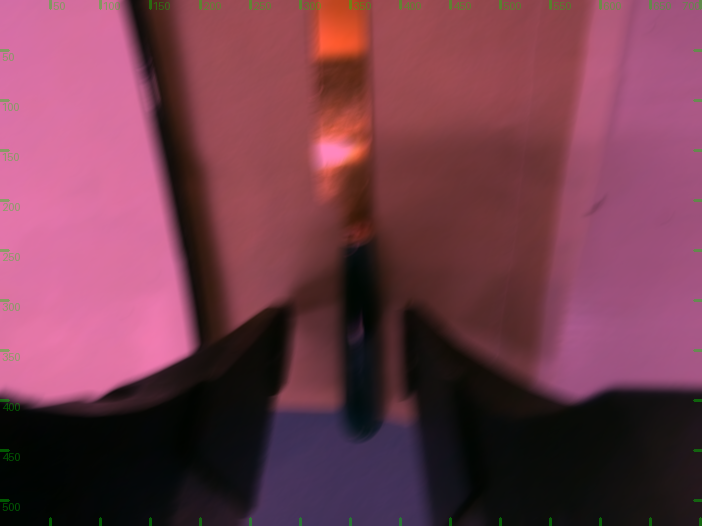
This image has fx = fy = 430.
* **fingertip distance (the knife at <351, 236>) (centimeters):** 3
